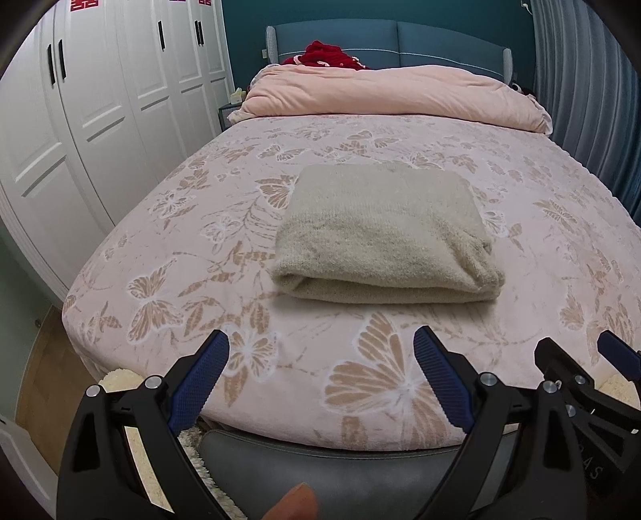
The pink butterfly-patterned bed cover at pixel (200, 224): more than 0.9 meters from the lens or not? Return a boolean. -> False
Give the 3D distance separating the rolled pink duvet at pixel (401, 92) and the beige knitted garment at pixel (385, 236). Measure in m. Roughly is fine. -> 0.95
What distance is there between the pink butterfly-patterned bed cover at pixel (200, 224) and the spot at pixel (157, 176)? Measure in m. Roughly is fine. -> 1.13
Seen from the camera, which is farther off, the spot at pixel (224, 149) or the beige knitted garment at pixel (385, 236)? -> spot at pixel (224, 149)
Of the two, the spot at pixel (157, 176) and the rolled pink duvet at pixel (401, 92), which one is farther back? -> spot at pixel (157, 176)
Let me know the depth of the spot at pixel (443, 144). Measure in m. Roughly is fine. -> 0.61
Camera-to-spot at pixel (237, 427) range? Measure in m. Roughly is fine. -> 0.19
